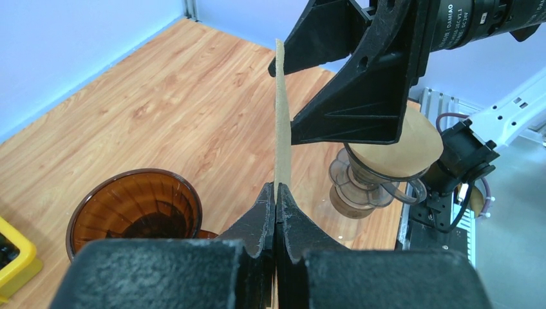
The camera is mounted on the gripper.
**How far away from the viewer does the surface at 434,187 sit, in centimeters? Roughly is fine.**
Depth: 52 cm.

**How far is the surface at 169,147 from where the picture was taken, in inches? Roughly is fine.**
I'd say 21 in.

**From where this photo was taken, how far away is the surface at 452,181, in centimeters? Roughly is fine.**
It's roughly 49 cm from the lens.

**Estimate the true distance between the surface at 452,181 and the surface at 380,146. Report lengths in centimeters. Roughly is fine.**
About 28 cm.

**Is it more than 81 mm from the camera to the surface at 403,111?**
yes

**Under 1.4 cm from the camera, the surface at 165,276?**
no

